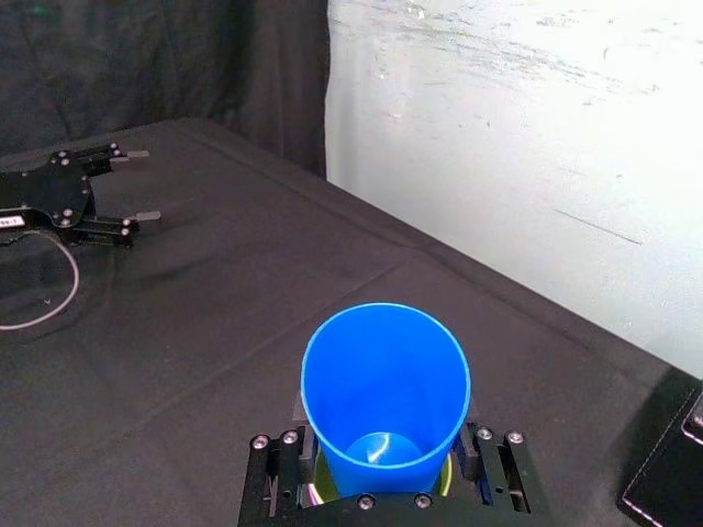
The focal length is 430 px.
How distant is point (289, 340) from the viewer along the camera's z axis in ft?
1.219

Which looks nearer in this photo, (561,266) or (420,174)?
(561,266)

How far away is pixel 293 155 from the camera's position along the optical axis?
35.88 inches

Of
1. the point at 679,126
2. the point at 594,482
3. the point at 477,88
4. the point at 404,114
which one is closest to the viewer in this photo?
the point at 594,482

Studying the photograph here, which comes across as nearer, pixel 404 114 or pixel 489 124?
pixel 489 124

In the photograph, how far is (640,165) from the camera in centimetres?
54.0

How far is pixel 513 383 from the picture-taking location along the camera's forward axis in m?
0.340

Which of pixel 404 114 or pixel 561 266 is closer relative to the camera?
pixel 561 266

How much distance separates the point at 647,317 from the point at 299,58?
0.725 meters

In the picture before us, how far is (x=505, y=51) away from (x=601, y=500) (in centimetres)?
57.5

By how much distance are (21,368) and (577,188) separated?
671 millimetres

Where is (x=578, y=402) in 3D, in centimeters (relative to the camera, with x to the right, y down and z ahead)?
(16.9, 10.0, 32.5)

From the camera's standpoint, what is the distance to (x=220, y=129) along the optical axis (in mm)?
777

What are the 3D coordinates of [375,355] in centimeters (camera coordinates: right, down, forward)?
(0.8, 3.6, 18.3)

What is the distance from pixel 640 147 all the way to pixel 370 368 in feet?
1.734

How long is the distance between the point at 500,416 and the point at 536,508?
0.639 feet

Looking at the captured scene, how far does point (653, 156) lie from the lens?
0.526 metres

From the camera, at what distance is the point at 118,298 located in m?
0.411

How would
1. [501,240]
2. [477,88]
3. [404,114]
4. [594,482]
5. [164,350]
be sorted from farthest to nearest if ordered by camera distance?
1. [404,114]
2. [501,240]
3. [477,88]
4. [164,350]
5. [594,482]

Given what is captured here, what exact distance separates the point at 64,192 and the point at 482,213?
2.023 feet

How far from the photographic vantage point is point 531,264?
72.5cm

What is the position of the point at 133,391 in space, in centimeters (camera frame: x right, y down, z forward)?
(-16.9, 9.2, 32.7)

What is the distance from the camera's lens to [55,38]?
0.646 metres
